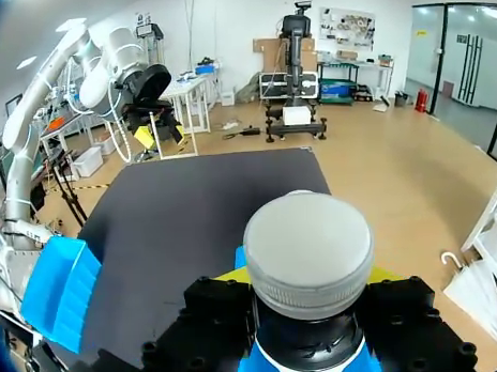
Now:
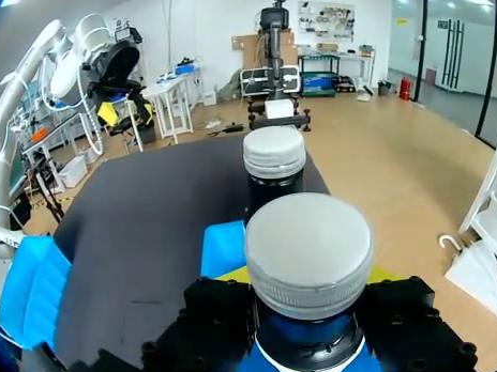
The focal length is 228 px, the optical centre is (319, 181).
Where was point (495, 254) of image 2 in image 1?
[493, 275]
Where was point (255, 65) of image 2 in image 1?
[275, 70]
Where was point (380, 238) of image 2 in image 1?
[385, 251]
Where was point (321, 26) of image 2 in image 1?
[342, 33]
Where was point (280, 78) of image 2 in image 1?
[299, 85]
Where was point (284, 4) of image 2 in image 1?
[306, 12]
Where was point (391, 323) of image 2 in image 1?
on the gripper
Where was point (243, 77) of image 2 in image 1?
[262, 80]
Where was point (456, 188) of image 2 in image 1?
[464, 206]
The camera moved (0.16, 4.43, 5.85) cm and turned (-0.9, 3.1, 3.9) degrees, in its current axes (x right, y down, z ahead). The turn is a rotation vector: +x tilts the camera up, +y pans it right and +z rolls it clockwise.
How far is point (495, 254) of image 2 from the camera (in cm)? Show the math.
Same point in image 1: (493, 275)
Lens distortion: too large to triangulate
Depth by eye: about 96.9 cm
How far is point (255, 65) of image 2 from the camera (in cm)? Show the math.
Same point in image 1: (275, 70)
Lens distortion: too large to triangulate
Depth by eye: about 326.3 cm
